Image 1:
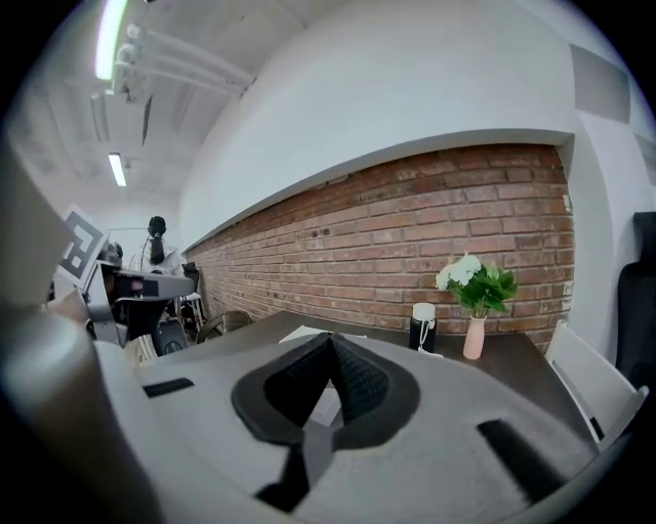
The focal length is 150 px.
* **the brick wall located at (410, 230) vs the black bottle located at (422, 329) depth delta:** 0.148 m.
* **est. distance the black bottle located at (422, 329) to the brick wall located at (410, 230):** 0.343 m.
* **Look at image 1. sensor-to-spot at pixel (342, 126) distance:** 0.488 m.
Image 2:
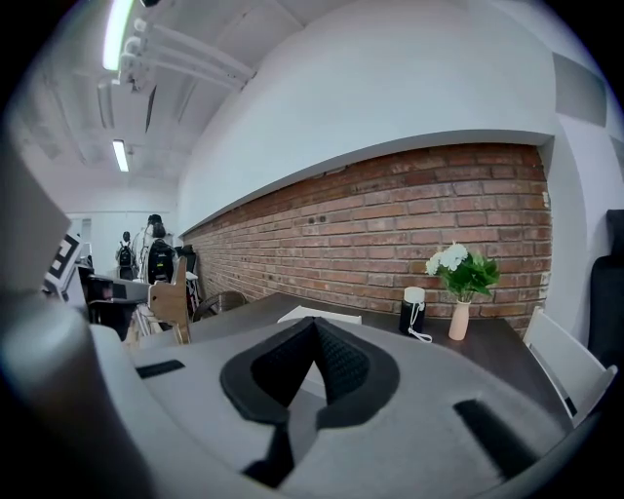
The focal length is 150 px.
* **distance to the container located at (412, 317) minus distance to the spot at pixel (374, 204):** -0.205 m.
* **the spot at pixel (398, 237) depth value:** 0.546 m.
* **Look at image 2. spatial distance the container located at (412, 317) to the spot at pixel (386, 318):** 0.171 m.
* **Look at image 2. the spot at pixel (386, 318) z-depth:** 0.539 m.
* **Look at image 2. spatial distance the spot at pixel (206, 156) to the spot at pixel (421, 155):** 2.269 m.
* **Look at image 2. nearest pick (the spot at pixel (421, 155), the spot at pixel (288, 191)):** The spot at pixel (421, 155).
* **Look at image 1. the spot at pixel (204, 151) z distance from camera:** 1.562 m.
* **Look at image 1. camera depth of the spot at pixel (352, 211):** 0.655 m.
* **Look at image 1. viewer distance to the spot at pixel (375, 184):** 0.585 m.
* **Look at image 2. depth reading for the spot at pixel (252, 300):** 1.200 m.
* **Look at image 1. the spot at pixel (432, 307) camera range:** 0.402 m.
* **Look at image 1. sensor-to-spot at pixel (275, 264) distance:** 0.971 m.
